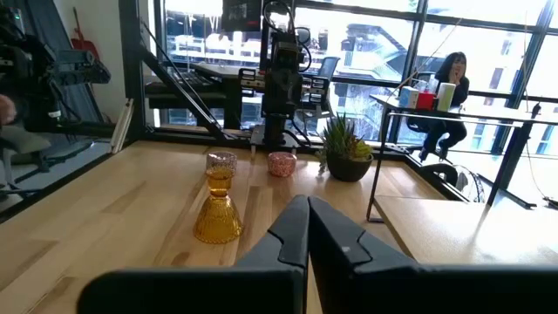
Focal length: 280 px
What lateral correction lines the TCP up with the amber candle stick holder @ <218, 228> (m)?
Left by 0.099 meters.
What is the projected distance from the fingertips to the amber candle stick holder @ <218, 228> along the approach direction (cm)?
23.0 centimeters.
